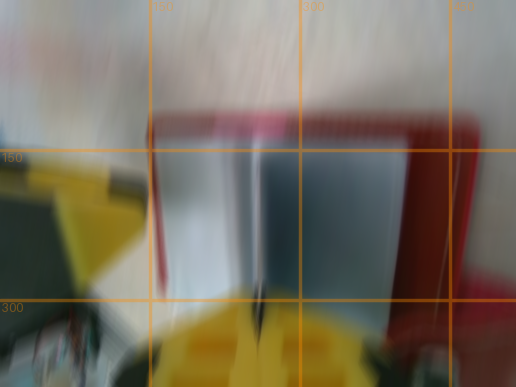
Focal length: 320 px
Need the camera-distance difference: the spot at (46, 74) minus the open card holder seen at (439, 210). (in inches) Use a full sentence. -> Along the optical axis, the spot at (46, 74) is offset behind the open card holder seen at (439, 210) by 8.8 inches.
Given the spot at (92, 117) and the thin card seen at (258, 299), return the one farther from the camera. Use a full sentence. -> Given the spot at (92, 117) and the thin card seen at (258, 299), the farther one from the lens is the spot at (92, 117).
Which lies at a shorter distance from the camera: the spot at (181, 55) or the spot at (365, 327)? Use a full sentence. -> Comparing the spot at (181, 55) with the spot at (365, 327), the nearer to the camera is the spot at (365, 327).
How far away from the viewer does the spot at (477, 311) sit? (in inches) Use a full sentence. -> The spot at (477, 311) has a depth from the camera of 3.4 inches.
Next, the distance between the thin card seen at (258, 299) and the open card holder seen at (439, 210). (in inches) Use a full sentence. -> Taking depth into account, the thin card seen at (258, 299) and the open card holder seen at (439, 210) are 2.2 inches apart.
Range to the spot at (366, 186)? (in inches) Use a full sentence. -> Along the camera's viewing axis, the spot at (366, 186) is 3.8 inches out.
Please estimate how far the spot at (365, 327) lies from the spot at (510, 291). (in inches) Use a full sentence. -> The distance from the spot at (365, 327) to the spot at (510, 291) is 1.7 inches.
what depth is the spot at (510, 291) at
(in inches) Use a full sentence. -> By my estimate, the spot at (510, 291) is 3.2 inches from the camera.
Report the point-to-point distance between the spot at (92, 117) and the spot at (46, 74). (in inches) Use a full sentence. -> The real-world distance between the spot at (92, 117) and the spot at (46, 74) is approximately 4.5 inches.
